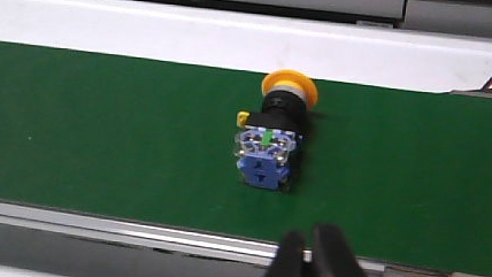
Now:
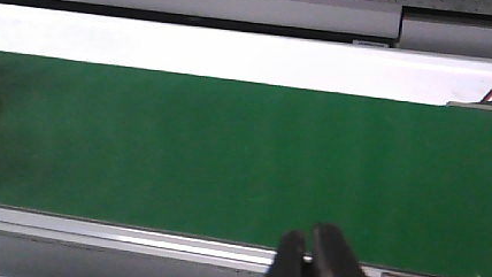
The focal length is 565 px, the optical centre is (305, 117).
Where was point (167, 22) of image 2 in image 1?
[169, 3]
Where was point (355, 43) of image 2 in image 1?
[359, 23]
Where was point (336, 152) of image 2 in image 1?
[339, 143]
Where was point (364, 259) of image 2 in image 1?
[368, 254]
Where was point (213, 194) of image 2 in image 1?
[218, 188]
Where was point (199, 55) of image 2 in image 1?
[202, 38]
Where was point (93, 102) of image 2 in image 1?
[97, 94]
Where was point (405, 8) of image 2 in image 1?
out of view
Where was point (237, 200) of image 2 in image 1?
[242, 194]
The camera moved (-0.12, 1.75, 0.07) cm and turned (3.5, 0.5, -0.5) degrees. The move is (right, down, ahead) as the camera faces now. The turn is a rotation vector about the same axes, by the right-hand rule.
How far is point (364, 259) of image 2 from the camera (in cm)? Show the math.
In image 1: (368, 254)
Lens distortion: small
Corrected for the turn = (368, 254) rotated by (-3.5, -0.5, 0.5) degrees = (363, 292)
Parallax in y = 292 - 259 = 33 px
Pixels from centre = 292 - 117 = 175 px
Depth = (focal length * move down - pixels from centre * move ahead) / parallax = (565 * 1.75 - 175 * 0.07) / 33 = (988.75 - 12.25) / 33 = 976.5 / 33 = 29.6 cm
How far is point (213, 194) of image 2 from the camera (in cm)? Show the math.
In image 1: (218, 188)
Lens distortion: small
Corrected for the turn = (218, 188) rotated by (-3.5, -0.5, 0.5) degrees = (211, 223)
Parallax in y = 223 - 194 = 29 px
Pixels from centre = 223 - 117 = 106 px
Depth = (focal length * move down - pixels from centre * move ahead) / parallax = (565 * 1.75 - 106 * 0.07) / 29 = (988.75 - 7.42) / 29 = 981.33 / 29 = 33.8 cm
